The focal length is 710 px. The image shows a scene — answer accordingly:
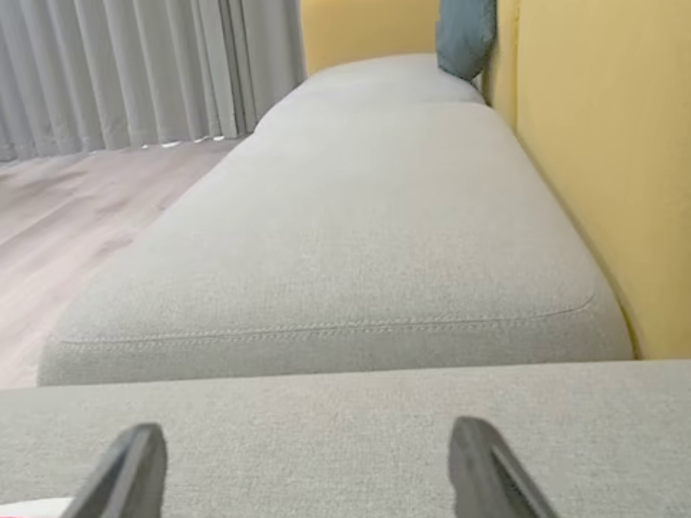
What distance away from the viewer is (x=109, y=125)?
12.877ft

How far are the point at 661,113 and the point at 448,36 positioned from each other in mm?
1385

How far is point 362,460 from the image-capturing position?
33.8 cm

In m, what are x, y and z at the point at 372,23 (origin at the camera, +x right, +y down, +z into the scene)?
(0.093, -0.849, 2.789)

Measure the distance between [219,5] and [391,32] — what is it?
126.3 cm

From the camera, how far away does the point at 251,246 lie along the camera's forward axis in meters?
0.742

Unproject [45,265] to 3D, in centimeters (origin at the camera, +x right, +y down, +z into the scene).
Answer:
(-88.3, 1.6, 204.6)

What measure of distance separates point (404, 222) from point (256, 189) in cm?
28.5

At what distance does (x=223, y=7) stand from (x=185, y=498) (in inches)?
143.86

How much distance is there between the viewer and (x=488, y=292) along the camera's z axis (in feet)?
2.062

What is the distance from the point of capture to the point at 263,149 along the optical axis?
1296 millimetres

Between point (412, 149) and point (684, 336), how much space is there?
0.625 m

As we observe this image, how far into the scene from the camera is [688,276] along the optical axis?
1.840 feet

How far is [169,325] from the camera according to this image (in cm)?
64.5

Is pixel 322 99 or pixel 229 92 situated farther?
pixel 229 92

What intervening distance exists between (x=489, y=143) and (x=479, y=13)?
711 millimetres

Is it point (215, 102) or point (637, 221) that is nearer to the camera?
point (637, 221)

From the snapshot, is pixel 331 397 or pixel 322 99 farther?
pixel 322 99

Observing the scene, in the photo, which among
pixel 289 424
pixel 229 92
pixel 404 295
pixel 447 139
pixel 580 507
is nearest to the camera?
pixel 580 507

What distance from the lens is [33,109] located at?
3.934m

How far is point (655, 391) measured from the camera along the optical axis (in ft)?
1.273

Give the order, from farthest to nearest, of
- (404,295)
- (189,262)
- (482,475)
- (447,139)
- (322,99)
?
1. (322,99)
2. (447,139)
3. (189,262)
4. (404,295)
5. (482,475)

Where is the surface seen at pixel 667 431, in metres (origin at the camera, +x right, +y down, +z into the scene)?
(0.157, 0.084, 0.344)
